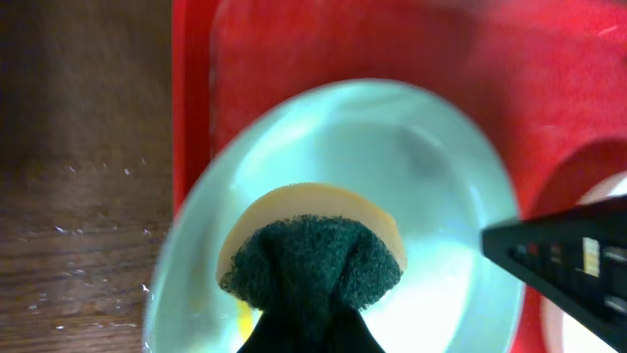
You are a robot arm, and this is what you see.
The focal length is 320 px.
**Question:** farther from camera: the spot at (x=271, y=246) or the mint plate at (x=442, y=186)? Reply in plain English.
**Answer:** Given the spot at (x=271, y=246) and the mint plate at (x=442, y=186), the farther one from the lens is the mint plate at (x=442, y=186).

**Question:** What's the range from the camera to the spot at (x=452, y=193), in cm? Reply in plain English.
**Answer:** From where the picture was taken, the spot at (x=452, y=193) is about 18.0 cm away.

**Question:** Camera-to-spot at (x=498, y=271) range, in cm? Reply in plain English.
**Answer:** From the lens, the spot at (x=498, y=271) is about 18.8 cm away.

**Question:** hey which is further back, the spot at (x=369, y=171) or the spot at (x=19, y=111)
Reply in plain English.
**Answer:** As for the spot at (x=369, y=171) and the spot at (x=19, y=111), the farther away is the spot at (x=369, y=171).

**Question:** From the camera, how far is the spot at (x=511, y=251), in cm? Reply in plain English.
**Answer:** The spot at (x=511, y=251) has a depth from the camera of 17.0 cm.

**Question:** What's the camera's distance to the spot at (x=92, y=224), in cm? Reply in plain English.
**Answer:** From where the picture was taken, the spot at (x=92, y=224) is about 12.9 cm away.

